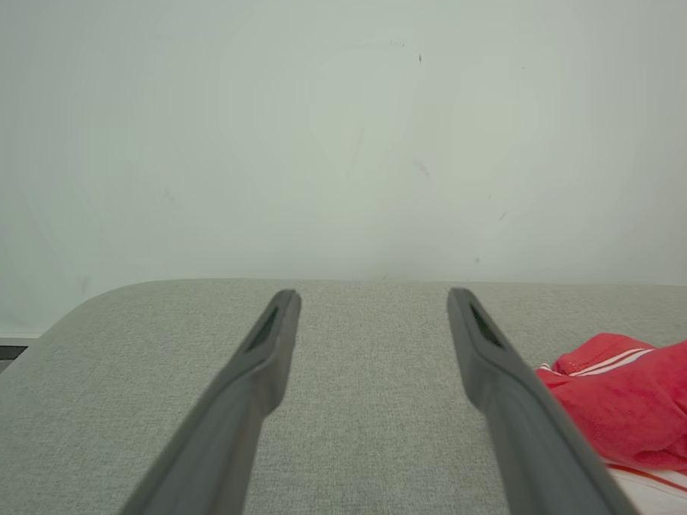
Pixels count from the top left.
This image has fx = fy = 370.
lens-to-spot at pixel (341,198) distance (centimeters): 64.7
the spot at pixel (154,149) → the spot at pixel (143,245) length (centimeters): 17.9
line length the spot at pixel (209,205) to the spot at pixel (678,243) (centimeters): 89.9
